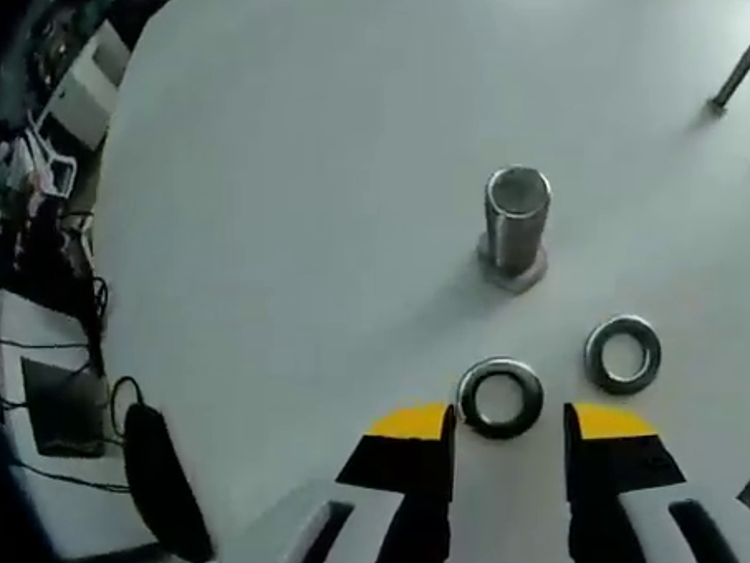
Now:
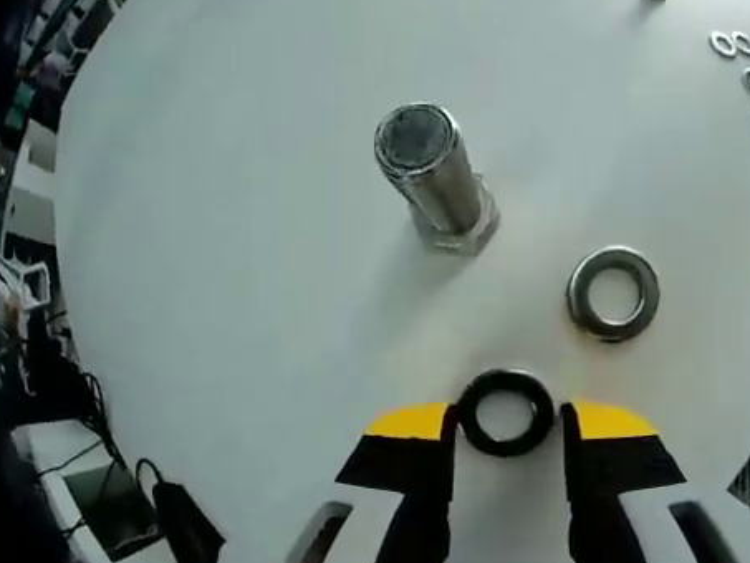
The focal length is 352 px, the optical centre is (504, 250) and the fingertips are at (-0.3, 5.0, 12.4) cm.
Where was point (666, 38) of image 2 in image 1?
[716, 150]
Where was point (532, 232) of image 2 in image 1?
[568, 288]
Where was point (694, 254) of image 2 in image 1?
[698, 338]
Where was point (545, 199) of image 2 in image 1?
[586, 264]
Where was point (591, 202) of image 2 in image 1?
[623, 276]
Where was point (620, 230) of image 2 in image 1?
[640, 303]
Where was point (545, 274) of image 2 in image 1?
[571, 324]
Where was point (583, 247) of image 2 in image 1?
[607, 310]
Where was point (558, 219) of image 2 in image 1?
[593, 283]
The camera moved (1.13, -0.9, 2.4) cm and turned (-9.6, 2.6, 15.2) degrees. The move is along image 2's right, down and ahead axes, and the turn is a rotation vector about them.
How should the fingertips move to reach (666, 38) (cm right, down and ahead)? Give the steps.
Same point in image 1: (716, 150)
Lens distortion: too large to triangulate
Depth by eye ≈ 14.8 cm
Right of the camera ≈ 8.6 cm
Down from the camera ≈ -11.2 cm
From the fingertips = (right, down, depth) - fingertips = (8.6, -11.2, 14.8) - (-0.3, 5.0, 12.4) = (8.9, -16.2, 2.4) cm
Between the fingers? no
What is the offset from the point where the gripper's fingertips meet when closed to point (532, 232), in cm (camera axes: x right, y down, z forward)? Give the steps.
Same point in image 1: (568, 288)
Lens distortion: small
Without the rotation = (568, 288) rotated by (9.6, -2.6, -15.2) degrees = (552, 214)
Shift in x = 552 - 532 = 20 px
Pixels from centre = 552 - 504 = 48 px
Depth = (focal length × move right - pixels from centre × move ahead) / shift = (352 × 1.13 - 48 × 2.4) / 20 = (397.76 - 115.2) / 20 = 282.56 / 20 = 14.1 cm
Right of the camera = (x - centre x) × depth / focal length = (532 - 504) × 14.1 / 352 = 1.1 cm
Down from the camera = (y - centre y) × depth / focal length = (232 - 250) × 14.1 / 352 = -0.7 cm
From the fingertips = (right, down, depth) - fingertips = (1.1, -0.7, 14.1) - (-0.3, 5.0, 12.4) = (1.4, -5.7, 1.7) cm
Between the fingers? no
